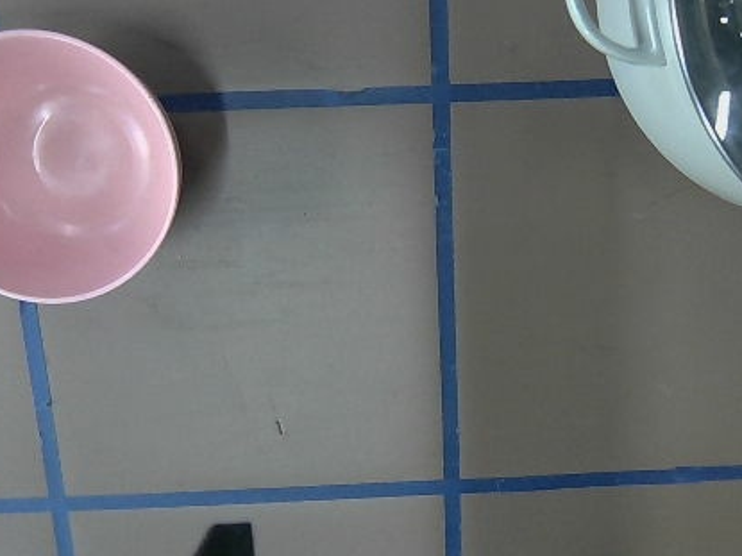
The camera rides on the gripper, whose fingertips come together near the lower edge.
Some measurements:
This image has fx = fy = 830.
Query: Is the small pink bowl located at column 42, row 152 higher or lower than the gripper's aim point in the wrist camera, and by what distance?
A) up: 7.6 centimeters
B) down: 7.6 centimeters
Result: A)
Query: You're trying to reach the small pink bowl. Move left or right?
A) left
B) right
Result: A)
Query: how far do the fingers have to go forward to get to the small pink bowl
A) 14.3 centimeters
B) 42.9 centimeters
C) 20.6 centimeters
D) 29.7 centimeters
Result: D)
